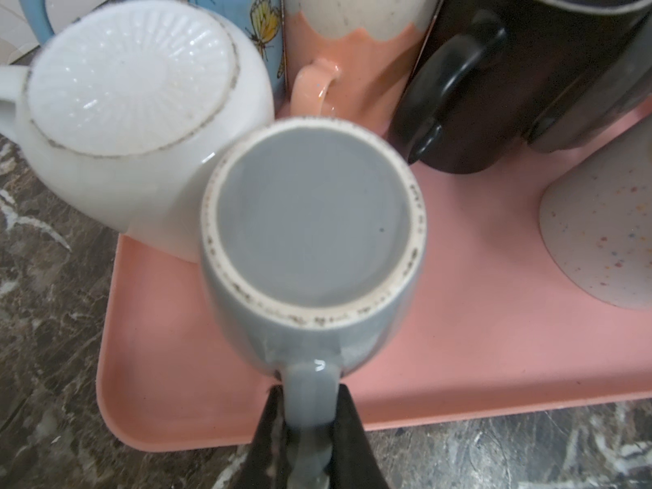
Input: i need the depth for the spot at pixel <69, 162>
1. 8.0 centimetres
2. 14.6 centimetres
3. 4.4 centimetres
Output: 1
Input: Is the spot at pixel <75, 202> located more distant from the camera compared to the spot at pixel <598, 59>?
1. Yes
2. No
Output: 2
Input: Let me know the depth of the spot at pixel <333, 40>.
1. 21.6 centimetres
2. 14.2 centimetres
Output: 2
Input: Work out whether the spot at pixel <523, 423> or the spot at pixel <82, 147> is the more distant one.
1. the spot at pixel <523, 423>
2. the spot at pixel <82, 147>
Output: 1
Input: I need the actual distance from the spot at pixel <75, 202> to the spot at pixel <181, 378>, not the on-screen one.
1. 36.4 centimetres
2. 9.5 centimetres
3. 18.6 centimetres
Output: 2
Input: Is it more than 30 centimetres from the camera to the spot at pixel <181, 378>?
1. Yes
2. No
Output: 2
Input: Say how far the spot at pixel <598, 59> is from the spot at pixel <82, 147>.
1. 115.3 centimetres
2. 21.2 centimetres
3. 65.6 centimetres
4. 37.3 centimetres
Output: 2
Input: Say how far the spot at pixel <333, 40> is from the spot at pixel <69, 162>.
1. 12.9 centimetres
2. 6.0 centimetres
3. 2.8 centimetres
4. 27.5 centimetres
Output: 1
